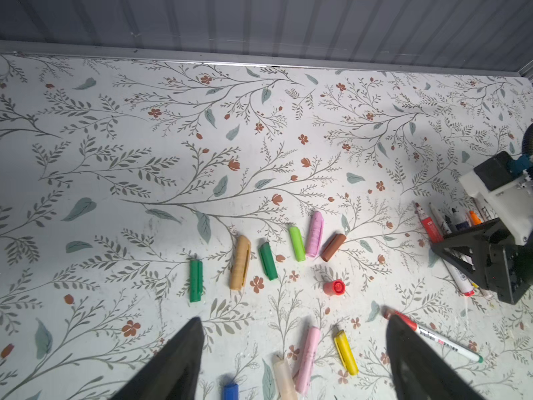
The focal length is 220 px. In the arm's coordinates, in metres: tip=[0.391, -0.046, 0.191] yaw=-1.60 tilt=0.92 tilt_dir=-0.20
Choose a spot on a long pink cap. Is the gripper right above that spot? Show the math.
Long pink cap: at (305, 370)
Spot straight below the gripper: (256, 319)
Gap right in the picture ≈ 0.052 m
Gap up in the picture ≈ -0.044 m
Picture right, in the arm's axes = (cos(yaw), sin(yaw)) = (cos(-1.60), sin(-1.60)) = (-0.029, -1.000)
Picture up, in the arm's axes = (-sin(yaw), cos(yaw)) = (1.000, -0.029)
Move = gap right * picture right + gap up * picture up = 0.052 * (-0.029, -1.000) + (-0.044) * (1.000, -0.029) = (-0.046, -0.051) m
Target = tip + move = (0.391, -0.046) + (-0.046, -0.051) = (0.345, -0.097) m
Distance to move = sqrt((-0.046)^2 + (-0.051)^2) = 0.069 m
Lined up (within 0.02 m)? 0.069 >= 0.02, so no
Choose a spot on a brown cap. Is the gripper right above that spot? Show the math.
Brown cap: at (338, 238)
Spot straight below the gripper: (256, 319)
Gap right in the picture ≈ 0.103 m
Gap up in the picture ≈ 0.090 m
Picture right, in the arm's axes = (cos(yaw), sin(yaw)) = (cos(-1.60), sin(-1.60)) = (-0.029, -1.000)
Picture up, in the arm's axes = (-sin(yaw), cos(yaw)) = (1.000, -0.029)
Move = gap right * picture right + gap up * picture up = 0.103 * (-0.029, -1.000) + 0.090 * (1.000, -0.029) = (0.087, -0.106) m
Target = tip + move = (0.391, -0.046) + (0.087, -0.106) = (0.478, -0.152) m
Distance to move = sqrt(0.087^2 + (-0.106)^2) = 0.137 m
Lined up (within 0.02 m)? 0.137 >= 0.02, so no
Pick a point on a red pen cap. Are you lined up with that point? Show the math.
Red pen cap: at (334, 288)
Spot straight below the gripper: (256, 319)
Gap right in the picture ≈ 0.085 m
Gap up in the picture ≈ 0.029 m
Picture right, in the arm's axes = (cos(yaw), sin(yaw)) = (cos(-1.60), sin(-1.60)) = (-0.029, -1.000)
Picture up, in the arm's axes = (-sin(yaw), cos(yaw)) = (1.000, -0.029)
Move = gap right * picture right + gap up * picture up = 0.085 * (-0.029, -1.000) + 0.029 * (1.000, -0.029) = (0.027, -0.086) m
Target = tip + move = (0.391, -0.046) + (0.027, -0.086) = (0.418, -0.132) m
Distance to move = sqrt(0.027^2 + (-0.086)^2) = 0.090 m
Lined up (within 0.02 m)? 0.090 >= 0.02, so no
